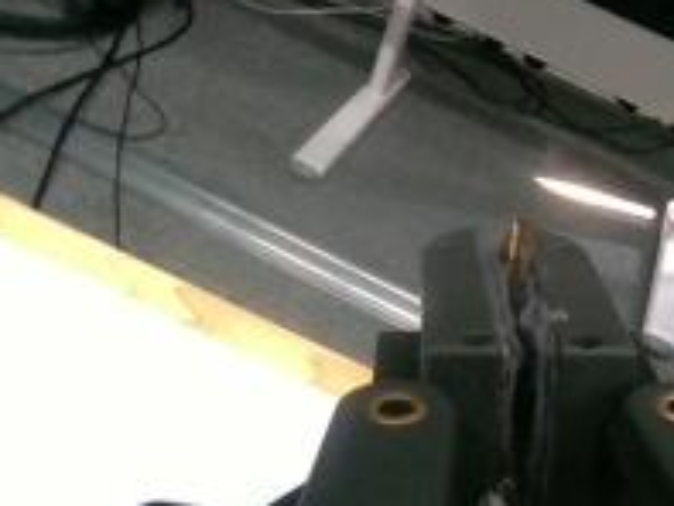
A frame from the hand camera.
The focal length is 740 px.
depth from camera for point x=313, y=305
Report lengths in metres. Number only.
1.230
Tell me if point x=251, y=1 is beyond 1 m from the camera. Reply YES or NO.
YES
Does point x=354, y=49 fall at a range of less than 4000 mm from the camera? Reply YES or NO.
YES
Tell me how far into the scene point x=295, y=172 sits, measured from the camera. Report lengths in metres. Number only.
1.448
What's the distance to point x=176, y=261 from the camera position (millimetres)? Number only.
1231
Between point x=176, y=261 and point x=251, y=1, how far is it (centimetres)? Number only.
90.2
